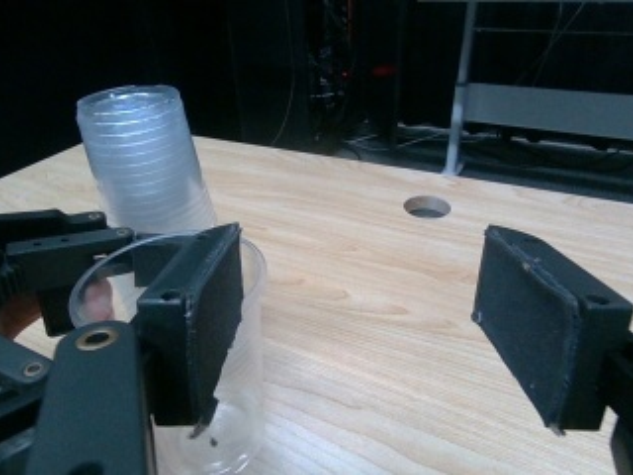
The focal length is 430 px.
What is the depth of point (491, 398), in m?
0.27
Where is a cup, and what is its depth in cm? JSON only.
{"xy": [131, 117], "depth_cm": 19.4}
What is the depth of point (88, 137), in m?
0.20
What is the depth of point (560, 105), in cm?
150.0
